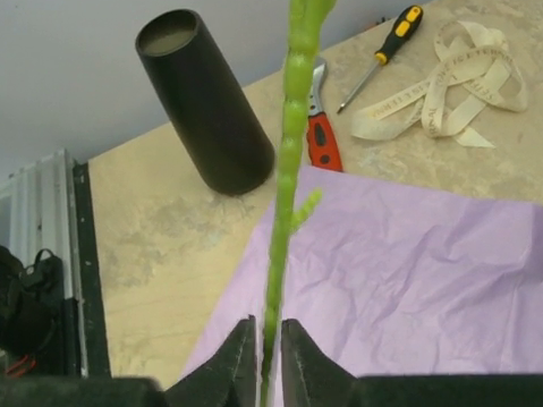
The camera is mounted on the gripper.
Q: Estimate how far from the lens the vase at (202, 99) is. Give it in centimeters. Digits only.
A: 49.7
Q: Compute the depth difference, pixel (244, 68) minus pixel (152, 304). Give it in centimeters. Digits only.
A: 17.9
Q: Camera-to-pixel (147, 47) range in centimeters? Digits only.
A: 47.8
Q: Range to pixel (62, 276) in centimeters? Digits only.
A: 62.2
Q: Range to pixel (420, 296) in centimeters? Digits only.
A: 46.5
